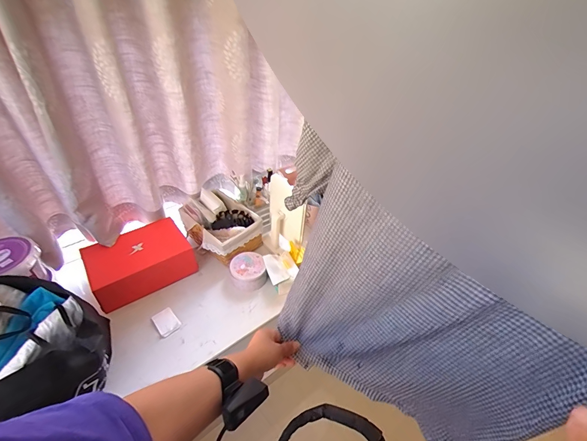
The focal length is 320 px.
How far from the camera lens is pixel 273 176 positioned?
121.3cm

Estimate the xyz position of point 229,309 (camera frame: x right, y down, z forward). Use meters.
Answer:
(-0.221, 0.307, 1.104)

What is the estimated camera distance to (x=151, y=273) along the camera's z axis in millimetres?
1085

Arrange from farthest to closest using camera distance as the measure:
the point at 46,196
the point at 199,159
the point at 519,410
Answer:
the point at 199,159
the point at 46,196
the point at 519,410

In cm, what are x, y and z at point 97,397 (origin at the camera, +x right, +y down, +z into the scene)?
(-20.5, 18.5, 33.6)

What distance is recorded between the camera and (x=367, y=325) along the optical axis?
1.608 ft

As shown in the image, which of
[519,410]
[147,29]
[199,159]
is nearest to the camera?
[519,410]

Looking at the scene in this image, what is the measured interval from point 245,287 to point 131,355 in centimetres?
39.8

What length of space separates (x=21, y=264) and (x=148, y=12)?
76.3cm

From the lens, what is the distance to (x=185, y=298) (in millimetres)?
1134

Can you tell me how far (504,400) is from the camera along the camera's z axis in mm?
403

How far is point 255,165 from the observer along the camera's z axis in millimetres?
1389

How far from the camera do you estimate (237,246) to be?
1.181 meters

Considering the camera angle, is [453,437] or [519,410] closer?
[519,410]

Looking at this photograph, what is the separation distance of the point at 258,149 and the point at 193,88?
393 millimetres

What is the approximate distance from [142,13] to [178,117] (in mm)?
293

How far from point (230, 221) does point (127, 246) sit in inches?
14.39

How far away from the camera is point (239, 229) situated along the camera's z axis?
3.814 ft

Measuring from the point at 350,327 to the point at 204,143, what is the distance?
39.54 inches

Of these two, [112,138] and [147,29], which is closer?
[147,29]

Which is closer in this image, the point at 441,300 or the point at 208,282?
the point at 441,300

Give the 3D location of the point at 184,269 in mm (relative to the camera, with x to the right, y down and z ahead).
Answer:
(-393, 177, 1163)

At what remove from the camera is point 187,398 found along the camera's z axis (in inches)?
15.99
